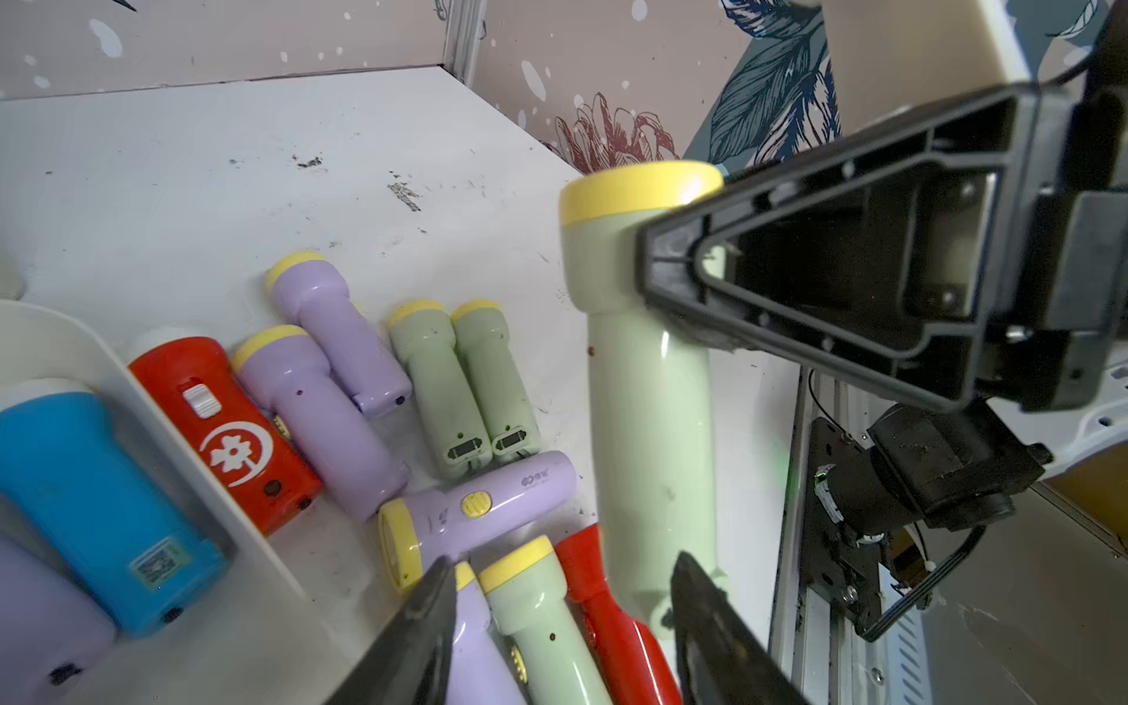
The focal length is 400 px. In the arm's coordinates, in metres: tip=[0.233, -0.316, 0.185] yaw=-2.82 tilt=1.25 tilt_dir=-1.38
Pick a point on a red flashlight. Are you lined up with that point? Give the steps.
Red flashlight: at (182, 371)
Where the gripper would land if lowered vertically: (446, 664)
Error right in the picture ≈ -0.167 m
Error up in the picture ≈ 0.106 m
Picture right, in the arm's axes = (cos(yaw), sin(yaw)) = (cos(-2.82), sin(-2.82)) = (-0.949, -0.316)
Picture up, in the arm's axes = (-sin(yaw), cos(yaw)) = (0.316, -0.949)
Move = error right × picture right + error up × picture up = -0.167 × (-0.949, -0.316) + 0.106 × (0.316, -0.949) = (0.192, -0.048) m
Goal = tip + move = (0.233, -0.316) + (0.192, -0.048) = (0.425, -0.364) m
Distance to move = √(0.192² + (-0.048)²) = 0.198 m
Lined up (within 0.02 m)? 0.198 ≥ 0.02, so no
